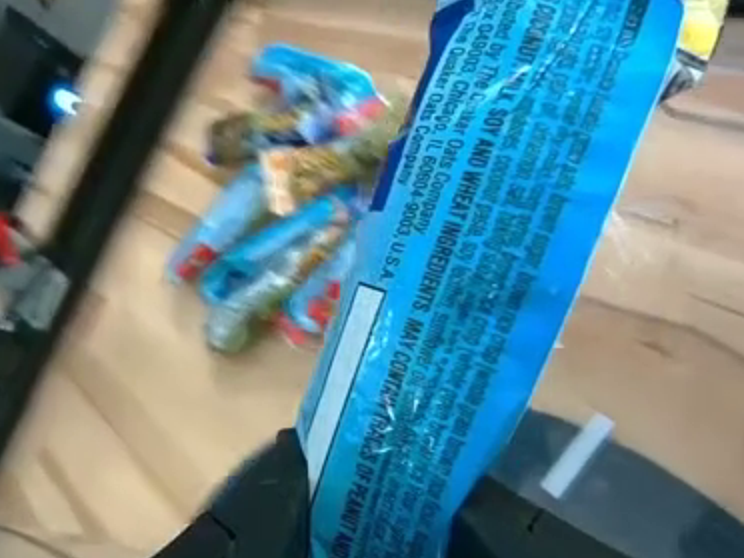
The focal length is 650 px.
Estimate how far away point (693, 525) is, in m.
0.24
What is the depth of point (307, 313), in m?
0.36
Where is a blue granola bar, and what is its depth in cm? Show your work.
Pixel: (481, 297)
Opposite edges: (341, 305), (540, 373)
Size in the image = sqrt((540 - 341)**2 + (373 - 305)**2) = 210 px
Actual size ~ 2.5 cm
Depth = focal length * actual size / size in the image = 650 * 2.5 / 210 = 7.7 cm
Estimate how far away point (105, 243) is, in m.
0.54
